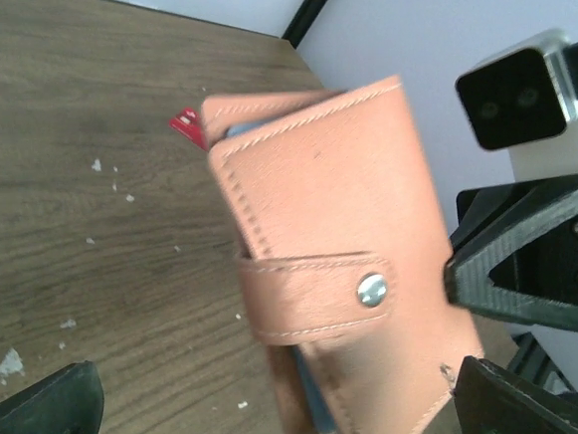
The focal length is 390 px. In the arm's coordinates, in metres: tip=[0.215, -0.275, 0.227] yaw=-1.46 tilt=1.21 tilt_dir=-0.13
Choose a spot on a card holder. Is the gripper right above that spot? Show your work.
Card holder: pixel (332, 259)
Going straight down, the gripper lands: below the image
Offset right in the image ≈ 0.006 m
Offset up in the image ≈ 0.030 m
Image right, in the arm's axes = (cos(yaw), sin(yaw)) = (cos(-1.46), sin(-1.46)) = (0.111, -0.994)
Image up, in the arm's axes = (-sin(yaw), cos(yaw)) = (0.994, 0.111)
Move = offset right × image right + offset up × image up = 0.006 × (0.111, -0.994) + 0.030 × (0.994, 0.111) = (0.030, -0.003) m
Target = tip + move = (0.215, -0.275) + (0.030, -0.003) = (0.245, -0.278) m
Length of the move = √(0.030² + (-0.003)²) = 0.030 m
Lined up (within 0.02 m)? 0.030 ≥ 0.02, so no
